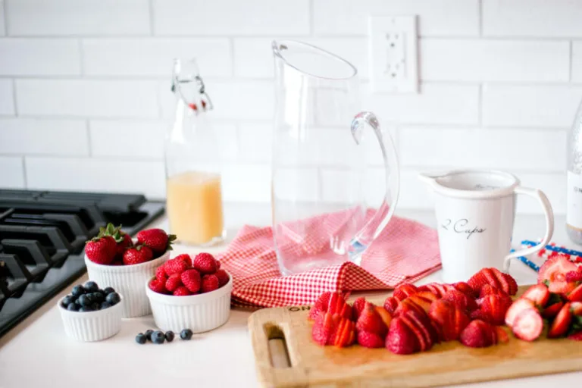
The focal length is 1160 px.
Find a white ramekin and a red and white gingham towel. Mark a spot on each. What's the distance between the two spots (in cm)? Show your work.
White ramekin: pixel (191, 309), depth ≈ 116.7 cm
Red and white gingham towel: pixel (304, 288), depth ≈ 122.2 cm
Gap across the image ≈ 11.6 cm
Depth gap = 122.2 − 116.7 = 5.5 cm
Straight-line distance = √(gap across the image² + depth gap²) = √(11.6² + 5.5²) = 12.8 cm
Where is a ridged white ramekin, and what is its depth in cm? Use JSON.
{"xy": [127, 282], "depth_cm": 121.0}
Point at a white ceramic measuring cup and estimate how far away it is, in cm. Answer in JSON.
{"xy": [480, 220], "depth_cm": 122.9}
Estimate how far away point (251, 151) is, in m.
1.602
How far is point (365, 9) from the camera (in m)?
1.516
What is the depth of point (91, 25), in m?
1.598
